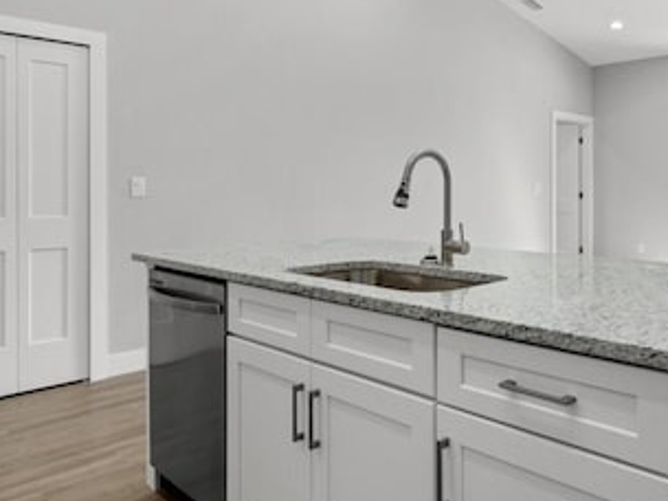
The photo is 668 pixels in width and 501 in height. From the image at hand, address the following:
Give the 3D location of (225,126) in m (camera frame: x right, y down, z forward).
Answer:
(-0.68, -0.82, 4.54)

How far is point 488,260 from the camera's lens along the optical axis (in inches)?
85.5

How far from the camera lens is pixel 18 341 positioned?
398 cm

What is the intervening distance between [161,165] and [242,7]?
3.97 ft

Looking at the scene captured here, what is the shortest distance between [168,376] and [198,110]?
2385 mm

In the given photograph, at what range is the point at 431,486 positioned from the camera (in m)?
1.38

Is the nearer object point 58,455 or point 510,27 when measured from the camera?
point 58,455

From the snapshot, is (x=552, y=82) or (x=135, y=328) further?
(x=552, y=82)

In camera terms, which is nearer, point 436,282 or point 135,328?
point 436,282

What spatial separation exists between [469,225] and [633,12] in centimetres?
254

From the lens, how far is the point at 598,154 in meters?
7.46

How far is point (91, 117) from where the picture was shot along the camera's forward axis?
4043mm

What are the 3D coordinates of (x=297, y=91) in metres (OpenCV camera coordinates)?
(-0.24, -1.16, 4.89)

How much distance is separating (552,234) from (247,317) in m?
5.76

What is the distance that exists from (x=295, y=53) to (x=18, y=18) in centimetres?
174

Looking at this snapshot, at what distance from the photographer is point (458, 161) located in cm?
610

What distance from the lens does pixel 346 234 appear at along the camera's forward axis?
5305 millimetres

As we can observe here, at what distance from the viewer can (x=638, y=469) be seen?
3.30ft

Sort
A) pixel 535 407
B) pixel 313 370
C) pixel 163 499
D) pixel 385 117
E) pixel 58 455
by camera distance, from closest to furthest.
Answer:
pixel 535 407 → pixel 313 370 → pixel 163 499 → pixel 58 455 → pixel 385 117

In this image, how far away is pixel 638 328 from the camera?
109 centimetres

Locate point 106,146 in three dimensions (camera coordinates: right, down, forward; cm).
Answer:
(-126, -61, 409)

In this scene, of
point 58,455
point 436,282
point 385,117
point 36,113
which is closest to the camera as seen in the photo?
point 436,282

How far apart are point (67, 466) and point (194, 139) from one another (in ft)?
7.02
